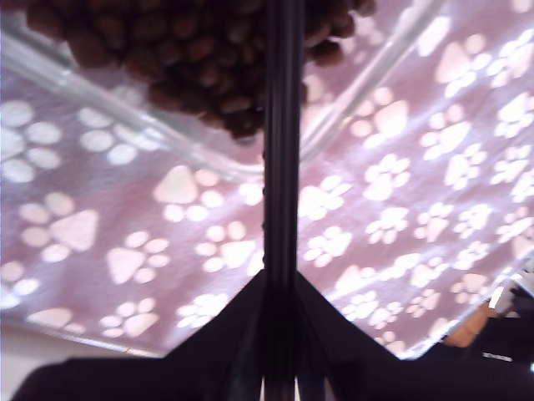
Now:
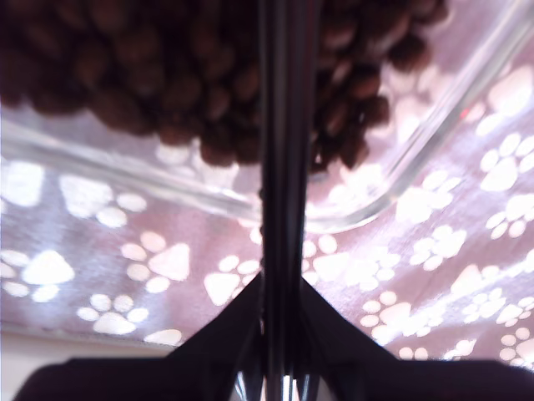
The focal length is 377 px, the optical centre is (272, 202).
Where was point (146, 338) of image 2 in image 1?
[29, 317]
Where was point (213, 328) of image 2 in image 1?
on the gripper
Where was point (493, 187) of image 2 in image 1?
[373, 197]
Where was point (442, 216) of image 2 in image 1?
[333, 217]
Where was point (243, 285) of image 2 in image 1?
[149, 265]
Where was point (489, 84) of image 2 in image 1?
[378, 107]
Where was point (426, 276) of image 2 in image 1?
[317, 272]
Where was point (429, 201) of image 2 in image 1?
[324, 201]
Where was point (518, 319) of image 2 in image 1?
[386, 322]
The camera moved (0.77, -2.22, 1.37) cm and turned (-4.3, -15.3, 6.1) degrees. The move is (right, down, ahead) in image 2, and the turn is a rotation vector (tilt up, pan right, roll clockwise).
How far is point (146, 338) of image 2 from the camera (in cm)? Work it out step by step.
In image 1: (29, 317)
Lens distortion: small
With the camera's turn undone = (29, 317) rotated by (4.3, 15.3, -6.1) degrees = (166, 292)
Shift in y = 292 - 338 = -46 px
Pixels from centre = 292 - 202 = 90 px
Depth = (focal length * move down - pixels from centre * move ahead) / shift = (377 * (-2.22) - 90 * 1.37) / (-46) = (-836.94 - 123.3) / (-46) = -960.24 / (-46) = 20.9 cm
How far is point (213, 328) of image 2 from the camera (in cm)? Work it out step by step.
In image 1: it moves with the camera, so can't triangulate
Estimated depth: about 9.0 cm
